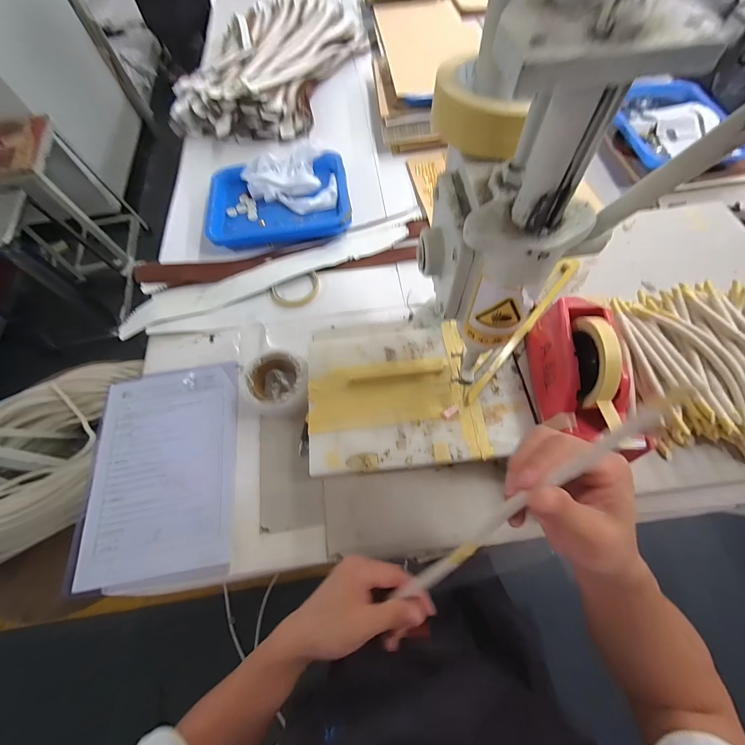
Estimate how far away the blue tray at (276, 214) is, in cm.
70.1
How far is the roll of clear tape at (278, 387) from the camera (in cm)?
52.4
